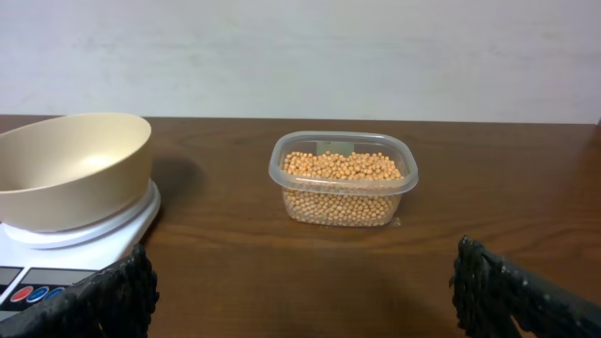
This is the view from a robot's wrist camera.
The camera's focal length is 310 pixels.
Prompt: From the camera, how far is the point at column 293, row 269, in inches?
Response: Looks like 11.7 in.

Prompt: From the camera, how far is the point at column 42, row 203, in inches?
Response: Looks like 9.7 in.

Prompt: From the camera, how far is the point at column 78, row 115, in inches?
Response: Looks like 14.4 in.

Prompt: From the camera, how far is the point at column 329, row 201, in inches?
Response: Looks like 12.6 in.

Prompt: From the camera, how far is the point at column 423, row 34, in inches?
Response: Looks like 21.5 in.

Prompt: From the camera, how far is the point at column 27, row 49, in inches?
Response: Looks like 22.2 in.

